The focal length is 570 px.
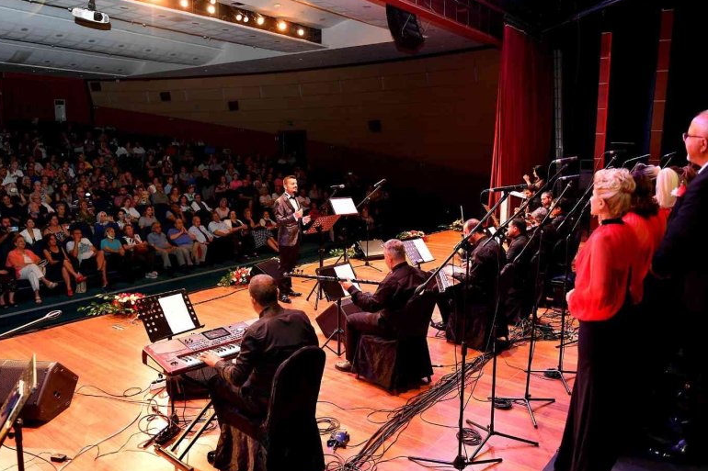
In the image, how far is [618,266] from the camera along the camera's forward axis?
2.51 metres

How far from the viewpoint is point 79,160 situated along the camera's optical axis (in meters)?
11.6

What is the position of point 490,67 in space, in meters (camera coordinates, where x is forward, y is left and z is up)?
(11.52, -2.77, 3.41)

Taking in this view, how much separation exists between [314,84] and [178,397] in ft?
37.2

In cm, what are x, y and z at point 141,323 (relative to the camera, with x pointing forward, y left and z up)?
(579, 216, -89)

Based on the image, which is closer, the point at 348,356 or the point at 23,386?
the point at 23,386

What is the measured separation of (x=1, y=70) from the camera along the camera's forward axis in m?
16.1

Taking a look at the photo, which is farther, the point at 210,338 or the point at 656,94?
the point at 656,94

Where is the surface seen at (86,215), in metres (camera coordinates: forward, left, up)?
(8.74, 4.11, 0.31)

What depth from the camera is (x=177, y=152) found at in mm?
14841

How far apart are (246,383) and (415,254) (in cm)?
311

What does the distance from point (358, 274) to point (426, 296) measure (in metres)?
3.95

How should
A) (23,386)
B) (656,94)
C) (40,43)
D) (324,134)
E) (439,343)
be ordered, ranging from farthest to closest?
1. (324,134)
2. (40,43)
3. (656,94)
4. (439,343)
5. (23,386)

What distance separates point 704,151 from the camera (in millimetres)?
2607

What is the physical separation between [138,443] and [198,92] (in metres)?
14.4

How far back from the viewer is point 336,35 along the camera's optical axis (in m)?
11.4

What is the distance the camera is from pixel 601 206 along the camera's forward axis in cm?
258

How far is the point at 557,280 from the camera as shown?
6.22m

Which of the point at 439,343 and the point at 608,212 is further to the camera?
the point at 439,343

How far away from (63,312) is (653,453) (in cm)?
606

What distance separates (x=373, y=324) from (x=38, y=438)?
234 centimetres

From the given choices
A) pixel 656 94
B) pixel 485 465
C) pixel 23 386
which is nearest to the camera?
pixel 23 386

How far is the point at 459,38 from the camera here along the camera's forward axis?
417 inches
